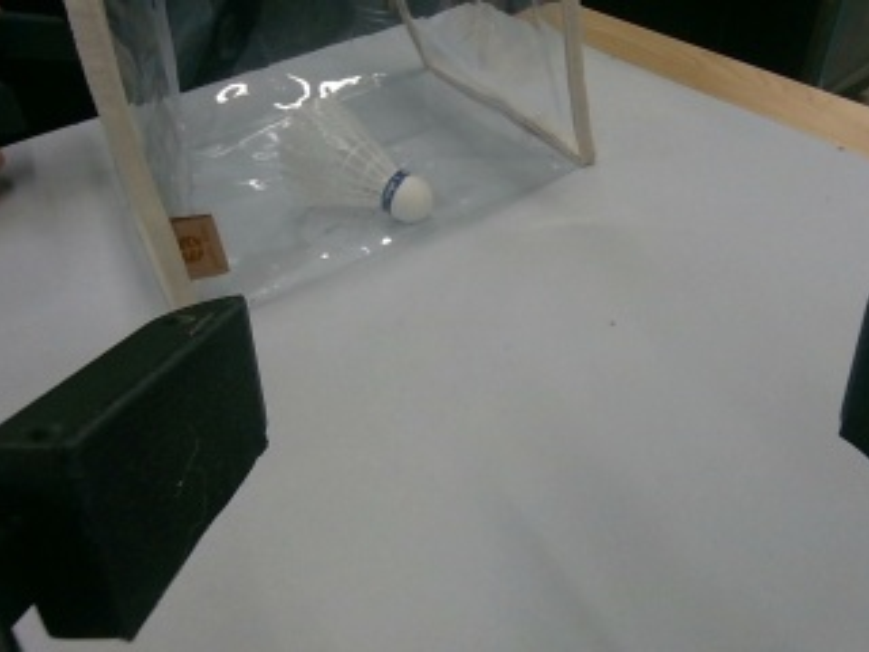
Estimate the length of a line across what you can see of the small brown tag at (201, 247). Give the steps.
True size ≈ 2.8 cm
Endpoints: (192, 218), (210, 275)
Apparent size = √((210 − 192)² + (275 − 218)²) = 60 px
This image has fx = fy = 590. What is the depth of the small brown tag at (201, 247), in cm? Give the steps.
Depth = focal length × true size / apparent size = 590 × 2.8 / 60 = 27.5 cm
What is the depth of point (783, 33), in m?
1.401
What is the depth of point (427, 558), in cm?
20.2
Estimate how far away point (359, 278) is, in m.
0.306
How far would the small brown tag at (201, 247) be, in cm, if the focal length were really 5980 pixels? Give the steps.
Depth = focal length × true size / apparent size = 5980 × 2.8 / 60 = 279.1 cm
